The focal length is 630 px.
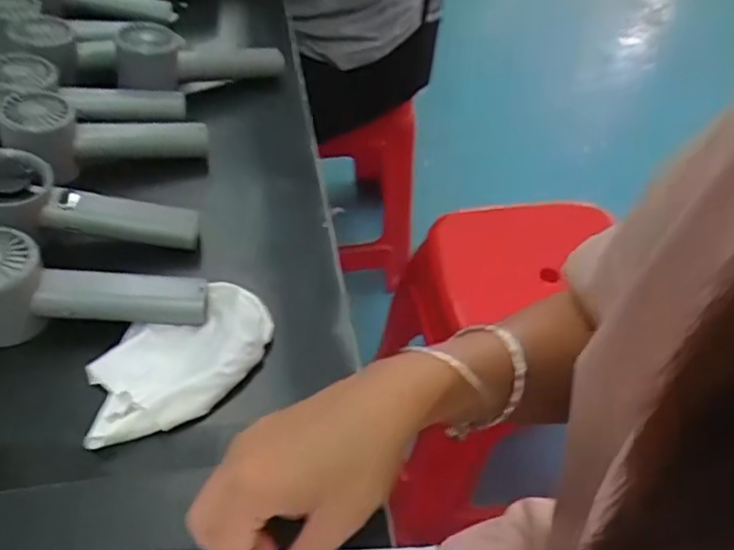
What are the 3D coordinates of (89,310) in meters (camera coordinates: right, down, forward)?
(-0.181, 0.023, 0.398)

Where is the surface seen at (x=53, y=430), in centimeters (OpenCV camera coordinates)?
(-18.7, 9.3, 36.2)

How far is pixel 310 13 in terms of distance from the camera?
1.027 meters

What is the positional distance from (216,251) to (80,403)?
0.155 metres

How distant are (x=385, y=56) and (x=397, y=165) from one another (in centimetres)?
31.0

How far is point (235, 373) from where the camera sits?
0.388 m

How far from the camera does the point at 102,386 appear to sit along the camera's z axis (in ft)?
1.250

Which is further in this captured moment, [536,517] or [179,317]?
[536,517]

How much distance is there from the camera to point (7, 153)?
434 millimetres

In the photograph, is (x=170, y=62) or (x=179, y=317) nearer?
(x=179, y=317)

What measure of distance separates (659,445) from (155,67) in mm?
543

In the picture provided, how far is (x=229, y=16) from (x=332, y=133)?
14.27 inches

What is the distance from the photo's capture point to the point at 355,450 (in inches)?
11.34

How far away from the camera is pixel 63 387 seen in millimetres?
382

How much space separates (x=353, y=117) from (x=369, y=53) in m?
0.114

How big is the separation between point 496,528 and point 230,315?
0.899 feet

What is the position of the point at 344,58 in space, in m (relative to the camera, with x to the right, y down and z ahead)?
(-0.037, -0.358, 1.039)

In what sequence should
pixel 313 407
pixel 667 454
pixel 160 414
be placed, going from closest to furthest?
1. pixel 667 454
2. pixel 313 407
3. pixel 160 414

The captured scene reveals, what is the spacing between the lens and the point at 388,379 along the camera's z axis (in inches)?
12.25

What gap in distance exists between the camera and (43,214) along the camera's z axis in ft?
1.441

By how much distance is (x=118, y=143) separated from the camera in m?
0.533

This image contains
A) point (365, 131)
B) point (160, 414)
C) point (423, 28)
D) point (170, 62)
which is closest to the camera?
point (160, 414)
